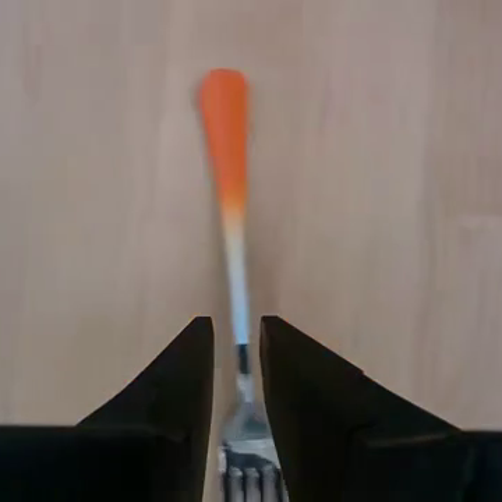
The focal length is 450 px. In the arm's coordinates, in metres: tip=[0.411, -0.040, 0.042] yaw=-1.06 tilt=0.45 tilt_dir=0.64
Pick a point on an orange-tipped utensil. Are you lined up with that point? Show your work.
Orange-tipped utensil: pixel (248, 459)
Going straight down, the gripper lands at: (230, 324)
Error right in the image ≈ 0.006 m
Error up in the image ≈ -0.045 m
Image right, in the arm's axes = (cos(yaw), sin(yaw)) = (cos(-1.06), sin(-1.06)) = (0.489, -0.872)
Image up, in the arm's axes = (-sin(yaw), cos(yaw)) = (0.872, 0.489)
Move = error right × image right + error up × image up = 0.006 × (0.489, -0.872) + (-0.045) × (0.872, 0.489) = (-0.036, -0.027) m
New position = tip + move = (0.411, -0.040) + (-0.036, -0.027) = (0.375, -0.067) m
Length of the move = √((-0.036)² + (-0.027)²) = 0.045 m
Lined up (within 0.02 m)? 0.045 ≥ 0.02, so no
